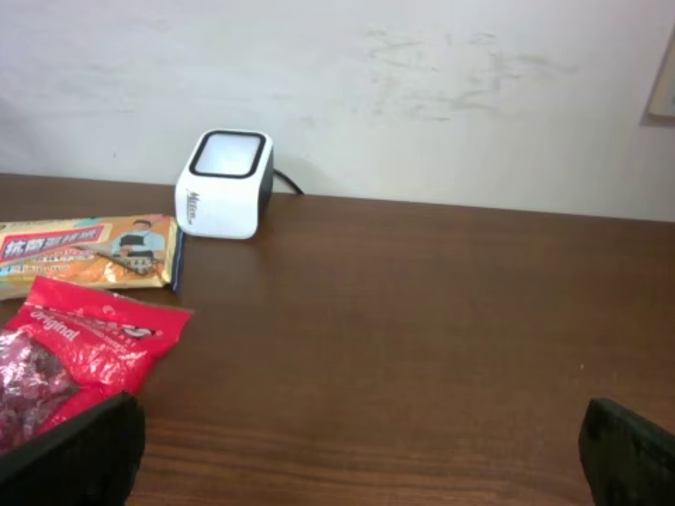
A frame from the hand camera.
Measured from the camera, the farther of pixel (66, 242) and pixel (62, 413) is pixel (66, 242).
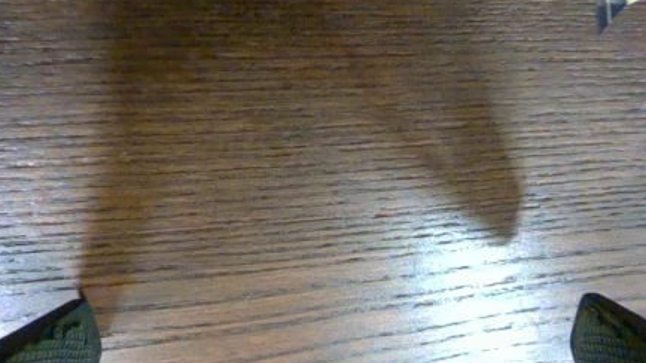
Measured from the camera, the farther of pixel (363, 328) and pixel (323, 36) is pixel (363, 328).
